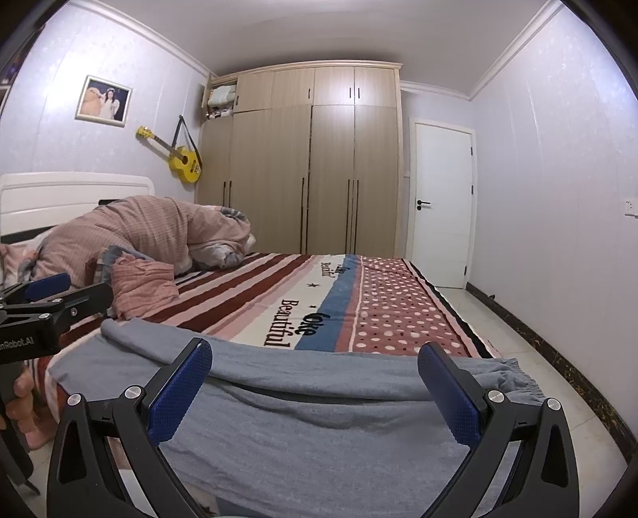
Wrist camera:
Where along the depth axis is the surface at <517, 350>, counting from the camera?
A: 6.9 ft
B: 4.0 ft
B

Which one is more distant from the lens: the surface at <255, 205> or the surface at <476, 332>?
A: the surface at <255, 205>
B: the surface at <476, 332>
A

Report the depth value at the surface at <378, 103>.
A: 6.3 ft
B: 3.4 ft
C: 11.4 ft
D: 1.9 ft
A

Let me know the depth of the surface at <402, 195>.
A: 64.1 ft
B: 14.5 ft
C: 6.9 ft
D: 30.5 ft
C

Find the depth of the surface at <277, 393>.
A: 0.5 ft
B: 0.1 ft
C: 1.0 ft
D: 0.3 ft
C

I'm wondering how far the surface at <196, 89> is from the surface at <277, 393>.
A: 6.0 ft
B: 2.1 ft
C: 3.5 ft
D: 10.1 ft
D

What's the camera's distance to the surface at <196, 89>?
A: 31.2 ft
B: 6.5 ft
C: 14.3 ft
D: 68.1 ft
B

what is distance between the surface at <255, 205> and the surface at <476, 332>
A: 10.3 ft
B: 3.7 ft
C: 7.3 ft
D: 5.2 ft
C

